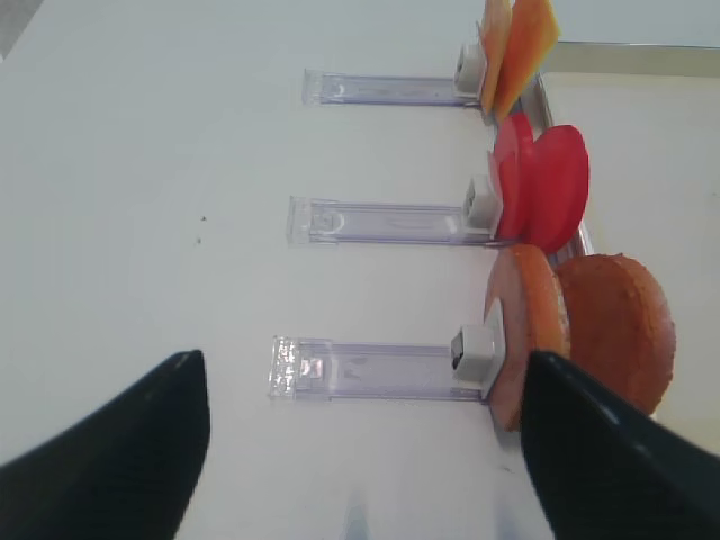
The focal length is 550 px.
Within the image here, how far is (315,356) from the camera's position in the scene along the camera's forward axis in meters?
0.338

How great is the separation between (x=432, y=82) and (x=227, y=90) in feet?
0.591

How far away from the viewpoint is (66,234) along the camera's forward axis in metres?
0.387

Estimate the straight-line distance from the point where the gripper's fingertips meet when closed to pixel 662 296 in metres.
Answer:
0.198

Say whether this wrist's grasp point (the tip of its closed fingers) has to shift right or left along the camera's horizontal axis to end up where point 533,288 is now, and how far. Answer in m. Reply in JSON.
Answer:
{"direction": "right", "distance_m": 0.078}

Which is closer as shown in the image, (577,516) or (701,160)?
(577,516)

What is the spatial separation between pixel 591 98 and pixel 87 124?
1.398 feet

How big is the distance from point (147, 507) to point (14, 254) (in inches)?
13.81

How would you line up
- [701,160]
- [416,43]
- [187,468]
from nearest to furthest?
[187,468], [701,160], [416,43]

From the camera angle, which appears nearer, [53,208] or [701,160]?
[53,208]

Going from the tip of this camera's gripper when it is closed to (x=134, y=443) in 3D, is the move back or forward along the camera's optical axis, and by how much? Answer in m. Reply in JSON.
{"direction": "back", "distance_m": 0.036}

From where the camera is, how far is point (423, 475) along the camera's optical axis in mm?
299

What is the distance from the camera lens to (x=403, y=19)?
1.807 feet

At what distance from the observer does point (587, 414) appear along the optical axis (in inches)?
3.52

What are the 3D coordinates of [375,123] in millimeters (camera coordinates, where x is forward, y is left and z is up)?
(462, -12, 102)

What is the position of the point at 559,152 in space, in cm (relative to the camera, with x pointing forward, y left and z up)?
(34.4, -12.3, 5.7)

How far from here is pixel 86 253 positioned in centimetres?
37.8

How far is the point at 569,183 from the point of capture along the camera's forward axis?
330 mm

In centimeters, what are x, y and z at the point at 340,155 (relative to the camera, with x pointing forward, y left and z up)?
(43.8, 1.7, 7.1)

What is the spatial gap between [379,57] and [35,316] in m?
0.353

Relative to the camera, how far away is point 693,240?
1.298 ft

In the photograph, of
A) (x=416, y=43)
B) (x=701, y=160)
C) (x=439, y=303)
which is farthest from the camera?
(x=416, y=43)

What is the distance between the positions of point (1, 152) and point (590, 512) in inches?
18.94

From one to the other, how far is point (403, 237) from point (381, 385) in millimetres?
111

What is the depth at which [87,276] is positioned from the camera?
367 mm

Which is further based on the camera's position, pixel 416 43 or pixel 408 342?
pixel 416 43

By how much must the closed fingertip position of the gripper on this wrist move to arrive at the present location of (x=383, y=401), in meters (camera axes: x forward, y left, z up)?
(0.201, -0.012, -0.063)
